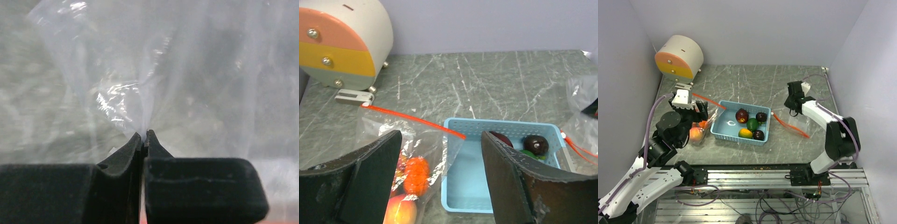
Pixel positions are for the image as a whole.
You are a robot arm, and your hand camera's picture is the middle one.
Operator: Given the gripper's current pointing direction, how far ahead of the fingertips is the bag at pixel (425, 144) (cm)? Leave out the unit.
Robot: 12.7
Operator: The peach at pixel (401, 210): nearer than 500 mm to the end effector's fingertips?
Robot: Yes
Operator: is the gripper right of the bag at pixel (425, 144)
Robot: Yes
